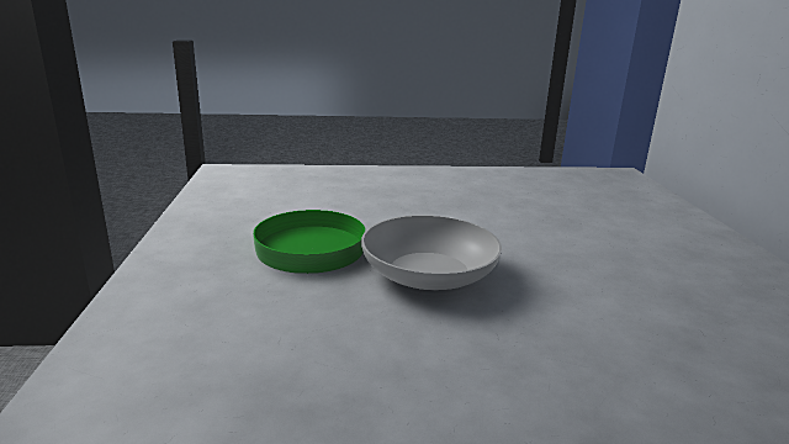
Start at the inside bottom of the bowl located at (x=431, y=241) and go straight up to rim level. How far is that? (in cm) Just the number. 4
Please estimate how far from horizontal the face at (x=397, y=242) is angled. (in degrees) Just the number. 38
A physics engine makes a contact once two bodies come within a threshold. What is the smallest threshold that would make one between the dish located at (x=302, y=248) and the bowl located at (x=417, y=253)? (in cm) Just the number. 1
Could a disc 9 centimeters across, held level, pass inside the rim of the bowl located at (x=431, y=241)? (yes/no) yes
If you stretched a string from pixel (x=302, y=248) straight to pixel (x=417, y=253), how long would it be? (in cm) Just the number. 15
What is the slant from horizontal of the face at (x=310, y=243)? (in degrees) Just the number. 0
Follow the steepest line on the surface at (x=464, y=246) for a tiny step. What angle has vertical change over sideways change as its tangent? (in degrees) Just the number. 39
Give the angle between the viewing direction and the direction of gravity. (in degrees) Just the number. 67
